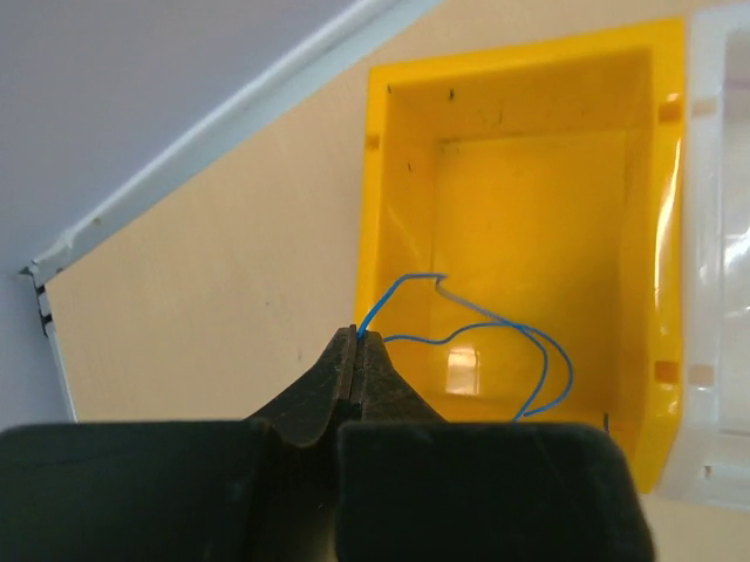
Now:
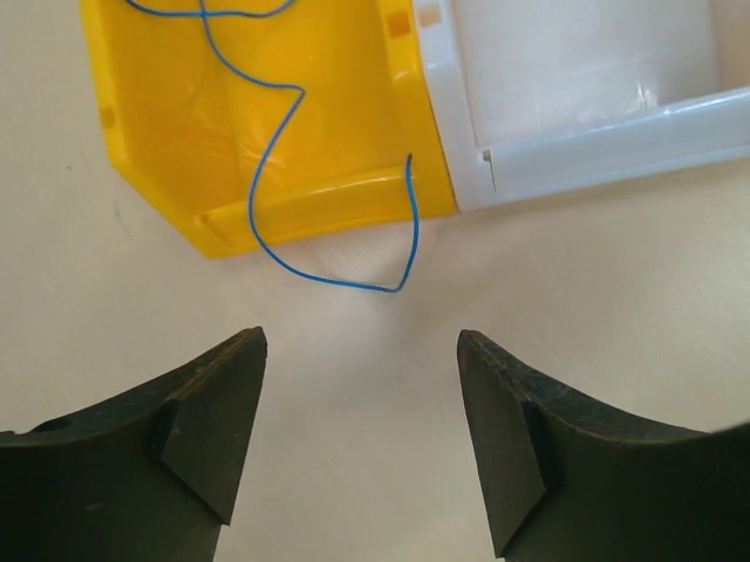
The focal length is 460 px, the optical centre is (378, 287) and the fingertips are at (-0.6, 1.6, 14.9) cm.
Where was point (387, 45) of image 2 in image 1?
[649, 385]
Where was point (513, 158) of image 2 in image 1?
[737, 480]
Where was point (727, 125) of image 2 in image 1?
out of view
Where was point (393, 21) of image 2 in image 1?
[660, 367]
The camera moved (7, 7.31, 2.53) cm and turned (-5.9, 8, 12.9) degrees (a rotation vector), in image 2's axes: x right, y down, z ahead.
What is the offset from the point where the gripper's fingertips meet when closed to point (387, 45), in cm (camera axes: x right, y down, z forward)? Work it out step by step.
In image 1: (649, 385)
Lens distortion: small
Corrected for the turn = (649, 385) rotated by (5.9, -8, -12.9) degrees = (575, 281)
Disparity in y = 281 − 45 = 236 px
Pixels from centre = 281 − 287 = -6 px
Depth = (focal length × move down − pixels from centre × move ahead) ÷ disparity = (460 × 7.31 − (-6) × 2.53) ÷ 236 = (3362.6 − (-15.18)) ÷ 236 = 3377.78 ÷ 236 = 14.3 cm
Right of the camera = (x − centre x) × depth ÷ focal length = (387 − 378) × 14.3 ÷ 460 = 0.3 cm
Down from the camera = (y − centre y) × depth ÷ focal length = (45 − 287) × 14.3 ÷ 460 = -7.5 cm
Offset = (right, down, depth) − fingertips = (0.3, -7.5, 14.3) − (-0.6, 1.6, 14.9) = (0.9, -9.1, -0.6) cm
Between the fingers? no
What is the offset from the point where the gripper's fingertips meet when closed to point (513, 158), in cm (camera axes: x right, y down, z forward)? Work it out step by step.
In image 1: (737, 480)
Lens distortion: small
Corrected for the turn = (737, 480) rotated by (5.9, -8, -12.9) degrees = (660, 345)
Disparity in y = 345 − 158 = 187 px
Pixels from centre = 345 − 287 = 58 px
Depth = (focal length × move down − pixels from centre × move ahead) ÷ disparity = (460 × 7.31 − 58 × 2.53) ÷ 187 = (3362.6 − 146.74) ÷ 187 = 3215.86 ÷ 187 = 17.2 cm
Right of the camera = (x − centre x) × depth ÷ focal length = (513 − 378) × 17.2 ÷ 460 = 5.0 cm
Down from the camera = (y − centre y) × depth ÷ focal length = (158 − 287) × 17.2 ÷ 460 = -4.8 cm
Offset = (right, down, depth) − fingertips = (5.0, -4.8, 17.2) − (-0.6, 1.6, 14.9) = (5.6, -6.4, 2.3) cm
Between the fingers? no
